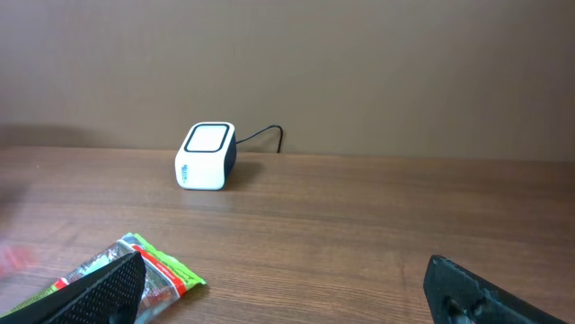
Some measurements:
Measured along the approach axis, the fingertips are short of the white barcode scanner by 39.0 cm.
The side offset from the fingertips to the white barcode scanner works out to 13.7 cm to the left.
